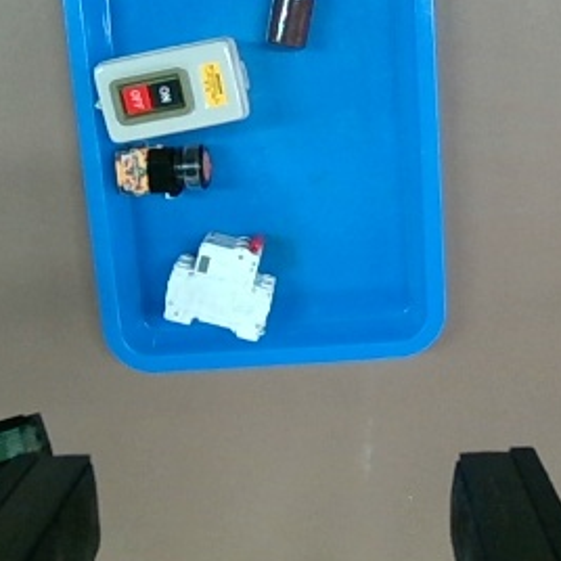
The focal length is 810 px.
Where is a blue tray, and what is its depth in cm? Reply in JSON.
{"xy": [331, 164], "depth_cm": 62.6}
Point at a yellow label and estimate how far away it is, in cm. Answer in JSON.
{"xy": [210, 74], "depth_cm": 56.3}
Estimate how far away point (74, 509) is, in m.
0.188
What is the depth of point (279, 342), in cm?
63.2
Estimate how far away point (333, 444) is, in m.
0.674
